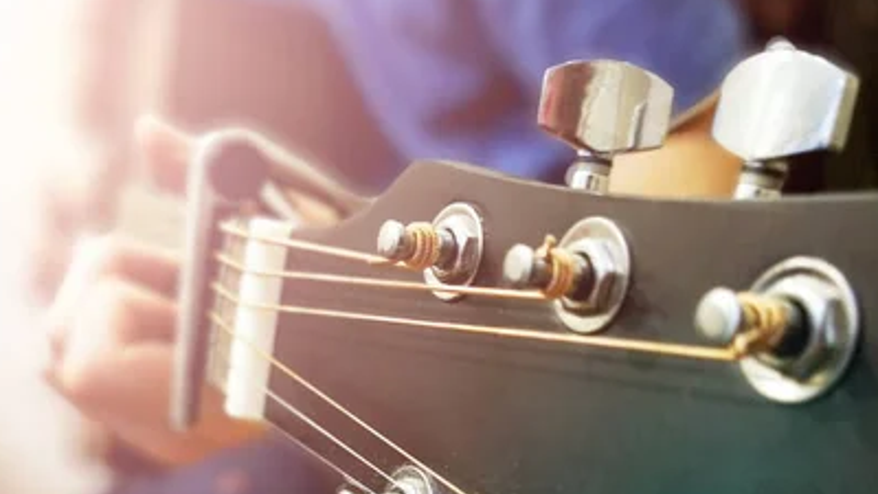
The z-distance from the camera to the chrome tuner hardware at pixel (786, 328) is 19 centimeters.
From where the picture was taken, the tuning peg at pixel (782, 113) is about 20 centimeters away.
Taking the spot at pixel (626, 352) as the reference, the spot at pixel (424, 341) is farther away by 4 centimeters.
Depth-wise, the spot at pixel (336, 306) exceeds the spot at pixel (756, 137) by 7 centimeters.
